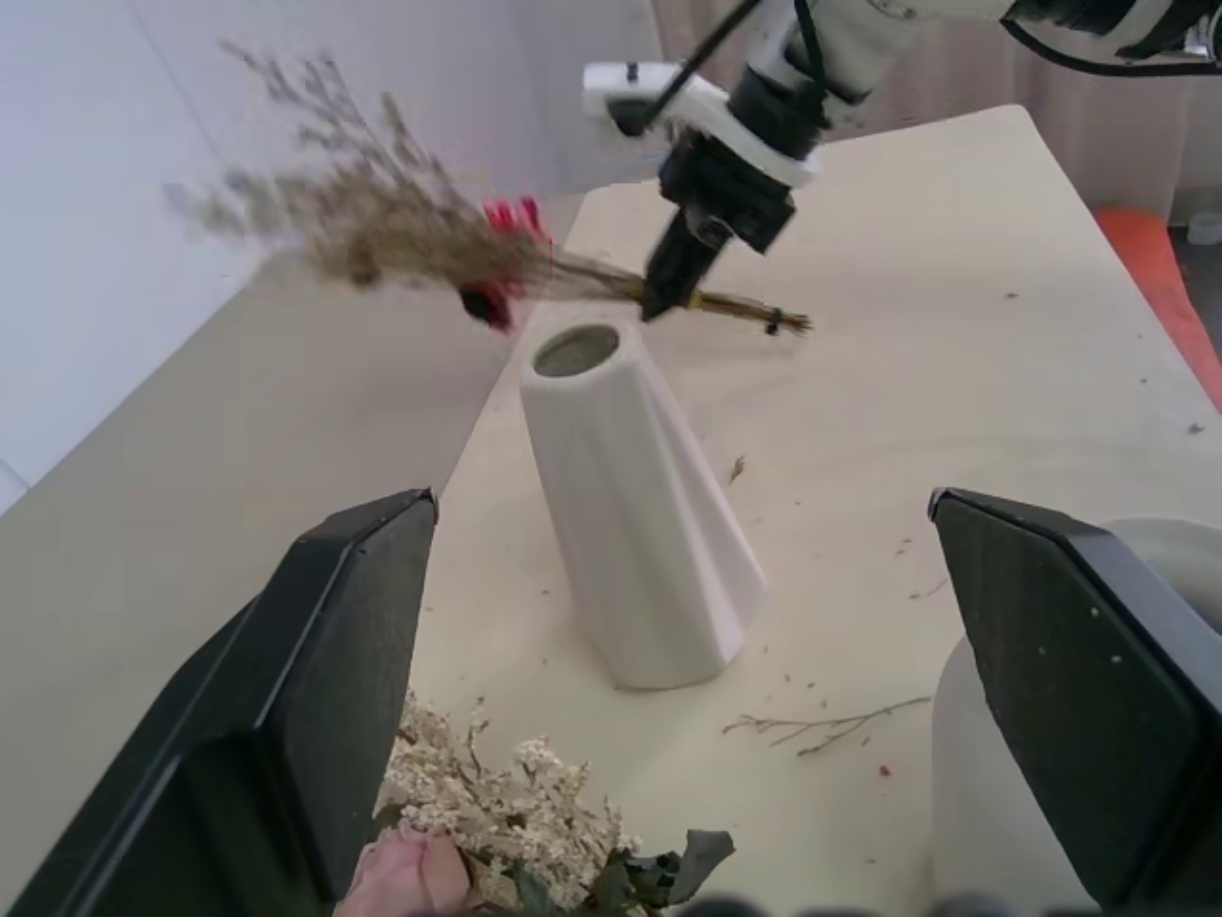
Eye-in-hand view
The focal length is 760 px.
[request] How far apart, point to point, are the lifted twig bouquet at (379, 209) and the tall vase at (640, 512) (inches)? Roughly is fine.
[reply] 8 in
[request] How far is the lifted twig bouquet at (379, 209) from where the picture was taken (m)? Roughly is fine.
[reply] 0.35 m
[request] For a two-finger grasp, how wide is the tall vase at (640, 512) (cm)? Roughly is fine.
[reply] 6 cm
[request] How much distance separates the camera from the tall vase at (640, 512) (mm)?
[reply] 258 mm
